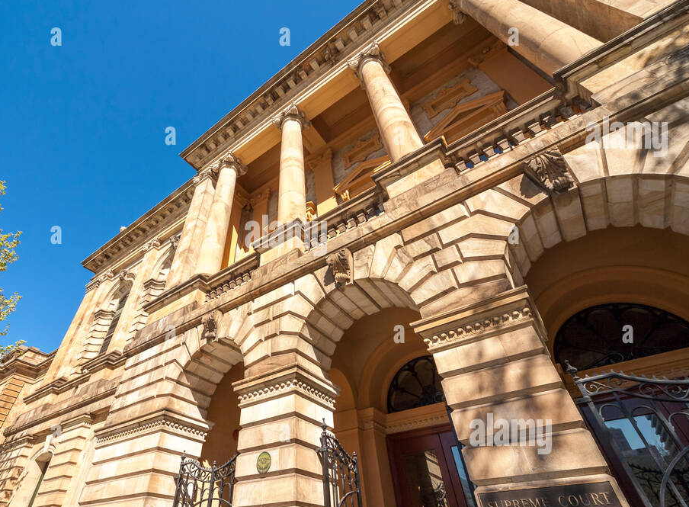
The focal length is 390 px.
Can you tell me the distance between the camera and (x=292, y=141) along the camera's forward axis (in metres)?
13.1

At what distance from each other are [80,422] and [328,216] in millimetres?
11334

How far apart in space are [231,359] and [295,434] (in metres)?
3.32

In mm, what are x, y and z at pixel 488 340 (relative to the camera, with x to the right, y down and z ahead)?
(1940, 1238, 5746)

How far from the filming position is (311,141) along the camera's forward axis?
644 inches

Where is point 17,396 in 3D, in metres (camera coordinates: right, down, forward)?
(-20.72, 9.03, 21.09)

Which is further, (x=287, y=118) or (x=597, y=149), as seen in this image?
(x=287, y=118)

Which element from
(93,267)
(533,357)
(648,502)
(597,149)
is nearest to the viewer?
(648,502)

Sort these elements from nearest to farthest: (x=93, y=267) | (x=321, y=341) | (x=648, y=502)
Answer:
(x=648, y=502)
(x=321, y=341)
(x=93, y=267)

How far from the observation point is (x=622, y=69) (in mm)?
7142

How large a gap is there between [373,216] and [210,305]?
4.55 metres

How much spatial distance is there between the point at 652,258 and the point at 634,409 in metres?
2.89

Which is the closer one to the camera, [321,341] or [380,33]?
[321,341]

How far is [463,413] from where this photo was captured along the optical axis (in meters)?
5.34

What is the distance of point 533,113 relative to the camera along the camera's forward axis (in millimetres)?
7729

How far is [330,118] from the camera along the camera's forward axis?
1652 cm

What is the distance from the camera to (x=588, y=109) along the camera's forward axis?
289 inches

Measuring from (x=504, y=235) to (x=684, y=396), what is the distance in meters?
2.81

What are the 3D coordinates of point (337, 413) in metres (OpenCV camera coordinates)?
(-0.26, 4.03, 9.56)

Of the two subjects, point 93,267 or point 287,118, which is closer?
point 287,118

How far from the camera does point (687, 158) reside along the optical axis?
5.76 m

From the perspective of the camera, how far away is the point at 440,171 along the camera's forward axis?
26.8 ft

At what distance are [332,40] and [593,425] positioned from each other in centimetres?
1388
